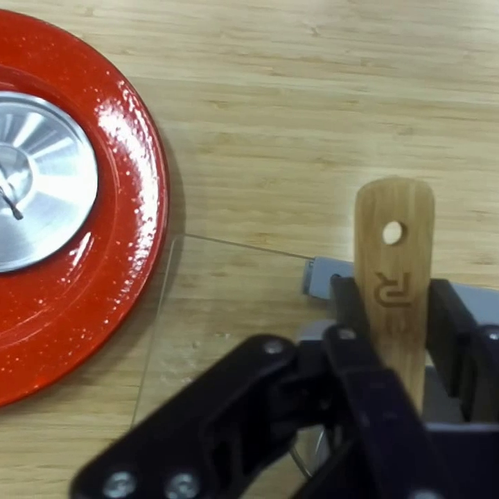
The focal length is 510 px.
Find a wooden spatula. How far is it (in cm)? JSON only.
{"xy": [394, 199], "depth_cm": 15.4}
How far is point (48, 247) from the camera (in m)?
0.312
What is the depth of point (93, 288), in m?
0.306
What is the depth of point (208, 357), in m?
0.324
